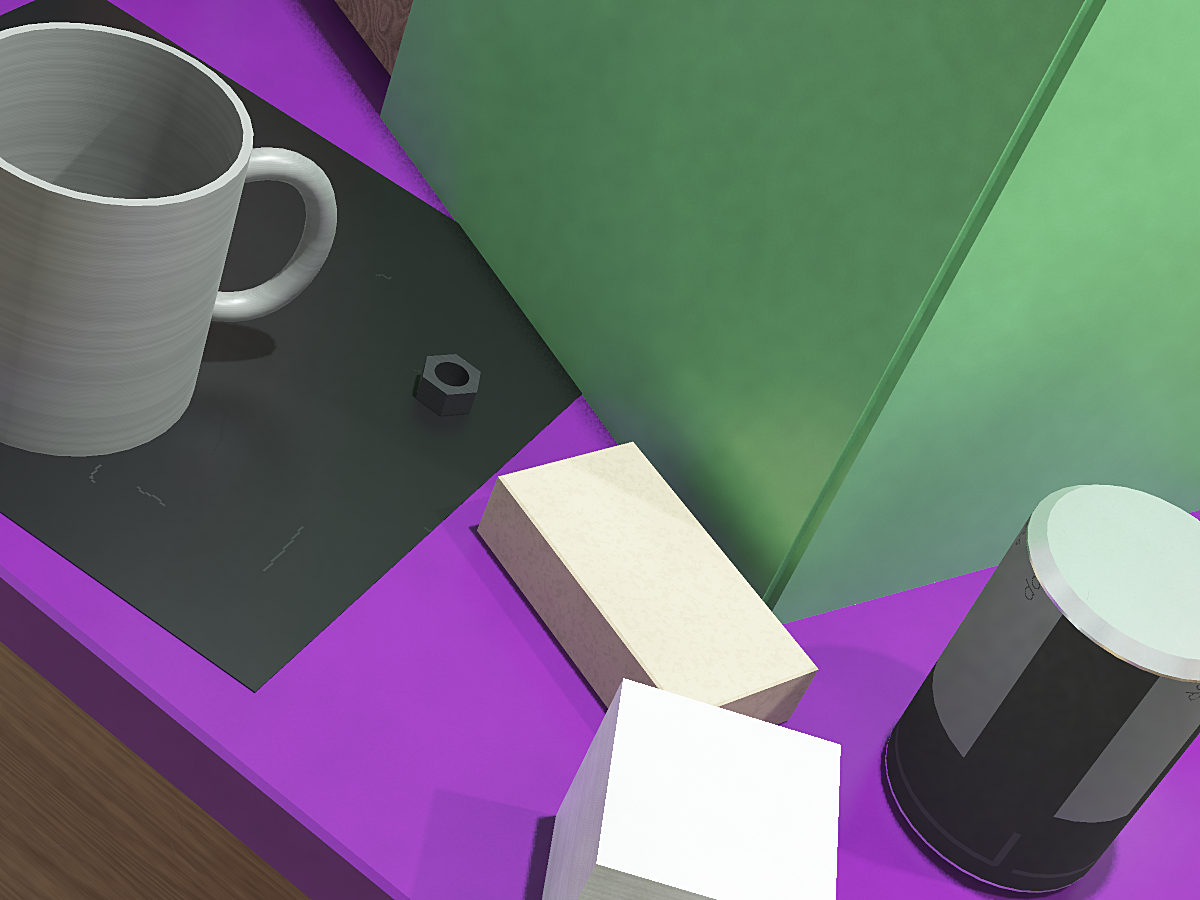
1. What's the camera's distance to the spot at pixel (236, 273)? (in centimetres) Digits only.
71.4
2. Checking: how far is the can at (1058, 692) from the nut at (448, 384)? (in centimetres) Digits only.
24.6
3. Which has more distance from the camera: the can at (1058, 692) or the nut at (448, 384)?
nut
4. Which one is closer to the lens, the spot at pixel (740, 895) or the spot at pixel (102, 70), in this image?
spot at pixel (740, 895)
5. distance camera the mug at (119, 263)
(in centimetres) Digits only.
57.8
